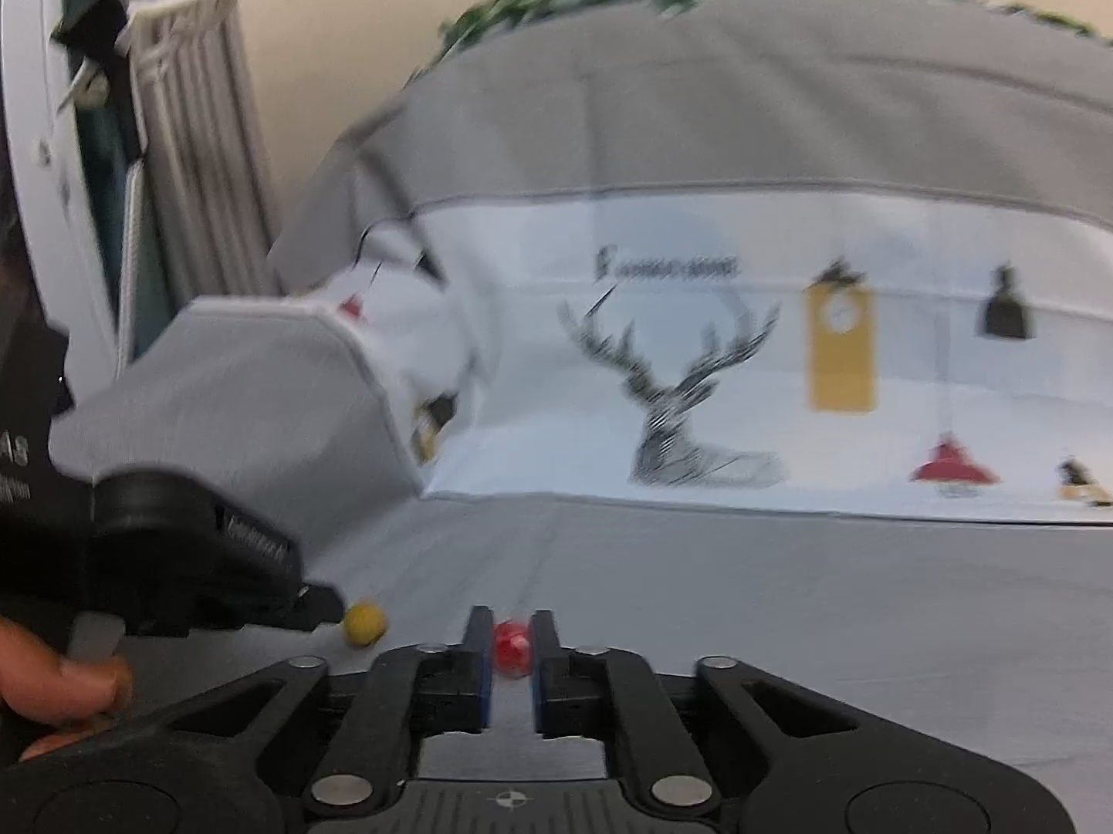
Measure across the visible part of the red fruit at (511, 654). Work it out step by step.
Actual span ≈ 3.0 cm
Opposite edges: (511, 620), (512, 676)
Apparent span = sqrt((512 - 511)^2 + (676 - 620)^2) = 56 px
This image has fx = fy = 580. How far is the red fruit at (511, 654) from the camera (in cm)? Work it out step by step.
Distance = focal length * actual span / apparent span = 580 * 3.0 / 56 = 31.1 cm
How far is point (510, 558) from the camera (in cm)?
39.4
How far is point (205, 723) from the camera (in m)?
0.071
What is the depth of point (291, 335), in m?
0.381
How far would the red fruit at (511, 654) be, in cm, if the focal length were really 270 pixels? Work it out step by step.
Distance = focal length * actual span / apparent span = 270 * 3.0 / 56 = 14.5 cm
